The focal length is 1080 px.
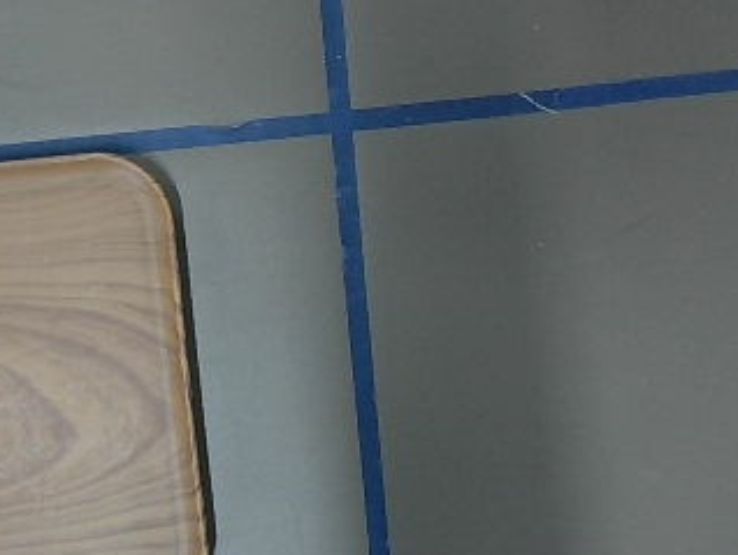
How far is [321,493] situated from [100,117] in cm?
20.6

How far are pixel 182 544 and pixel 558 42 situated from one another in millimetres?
294

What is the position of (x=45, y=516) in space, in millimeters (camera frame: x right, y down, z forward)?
(-155, 115, 504)

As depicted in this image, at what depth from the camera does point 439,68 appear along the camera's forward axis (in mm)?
498

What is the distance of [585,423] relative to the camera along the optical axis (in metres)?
0.525

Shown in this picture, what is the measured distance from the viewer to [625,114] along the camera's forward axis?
20.07 inches

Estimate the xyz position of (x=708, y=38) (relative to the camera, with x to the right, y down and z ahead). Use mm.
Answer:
(155, -110, 509)

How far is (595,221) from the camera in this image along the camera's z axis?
1.686 ft

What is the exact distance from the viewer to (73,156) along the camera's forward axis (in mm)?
482

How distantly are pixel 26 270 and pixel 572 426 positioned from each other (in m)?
0.268

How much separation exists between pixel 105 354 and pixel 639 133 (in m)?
0.269

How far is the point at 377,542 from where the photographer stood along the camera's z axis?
0.522 m

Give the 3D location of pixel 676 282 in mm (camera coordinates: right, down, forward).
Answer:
(144, 2, 521)

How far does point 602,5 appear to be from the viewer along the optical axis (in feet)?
1.649

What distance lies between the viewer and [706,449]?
0.533 metres

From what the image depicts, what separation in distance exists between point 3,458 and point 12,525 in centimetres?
3.3

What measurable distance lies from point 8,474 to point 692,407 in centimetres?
32.8

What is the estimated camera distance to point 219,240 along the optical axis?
1.632ft
